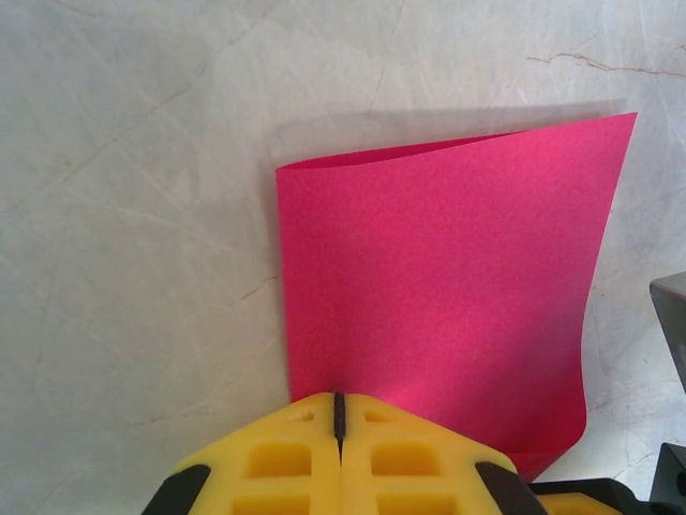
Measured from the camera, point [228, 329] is 0.08 meters away.
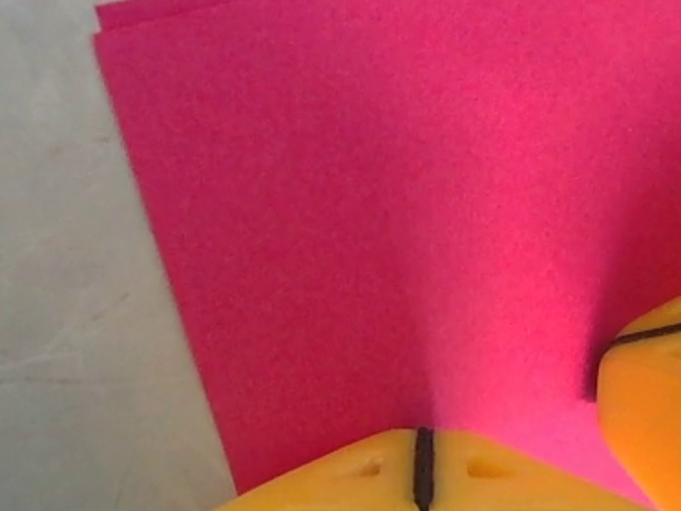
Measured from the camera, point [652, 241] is 0.10 meters away.
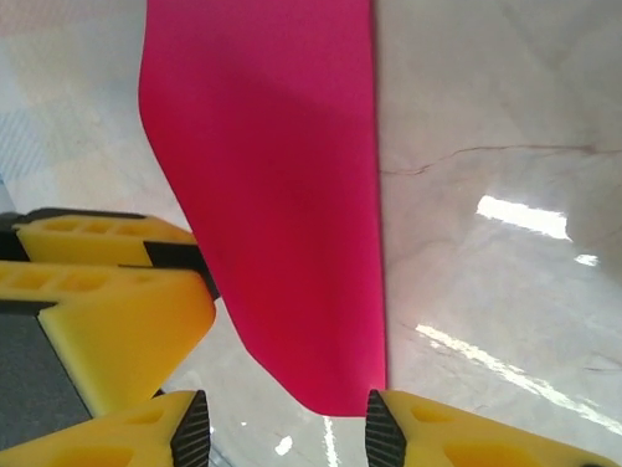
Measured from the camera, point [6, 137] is 0.45 meters away.
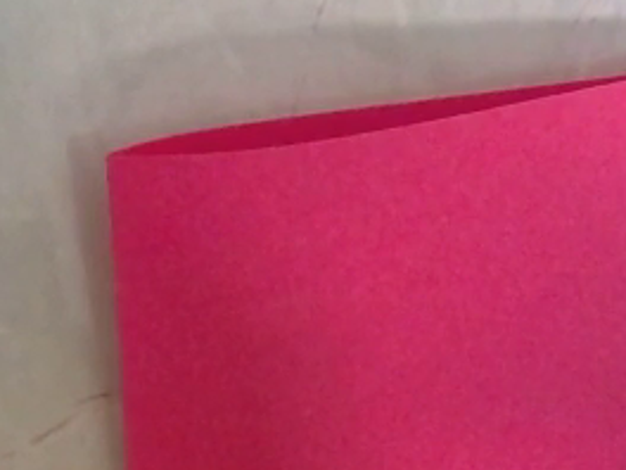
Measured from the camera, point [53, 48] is 0.07 meters away.
